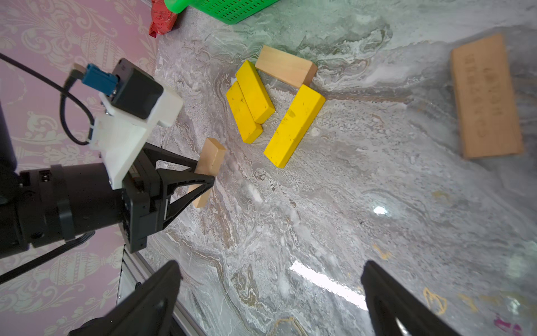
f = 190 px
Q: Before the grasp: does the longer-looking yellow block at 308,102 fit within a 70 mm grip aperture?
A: yes
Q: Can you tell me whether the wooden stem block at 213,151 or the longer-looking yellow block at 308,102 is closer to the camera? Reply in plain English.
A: Going with the longer-looking yellow block.
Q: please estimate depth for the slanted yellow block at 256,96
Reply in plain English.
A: About 261 mm.
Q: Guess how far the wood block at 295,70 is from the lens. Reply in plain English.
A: Looks like 224 mm.
